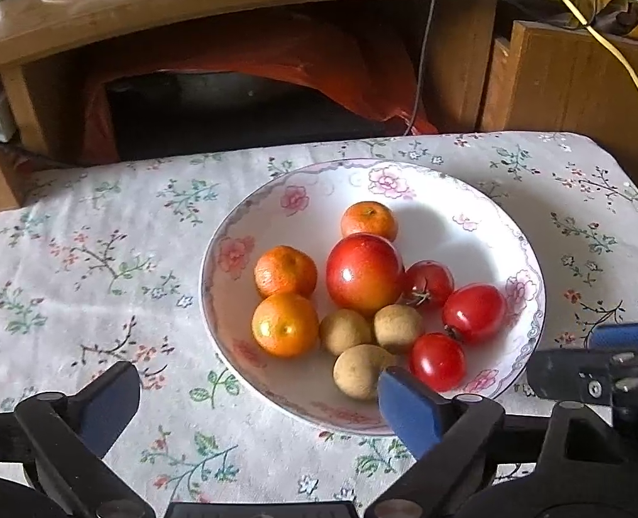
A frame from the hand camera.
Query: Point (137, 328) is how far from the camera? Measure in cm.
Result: Approx. 25.3 centimetres.
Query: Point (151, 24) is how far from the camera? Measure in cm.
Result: Approx. 28.4 centimetres.
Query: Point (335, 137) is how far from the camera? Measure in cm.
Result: Approx. 43.3 centimetres.
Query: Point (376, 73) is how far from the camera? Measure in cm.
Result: Approx. 48.9 centimetres.
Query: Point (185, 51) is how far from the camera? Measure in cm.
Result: Approx. 39.4 centimetres.
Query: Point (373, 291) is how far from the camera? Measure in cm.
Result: Approx. 23.0 centimetres.
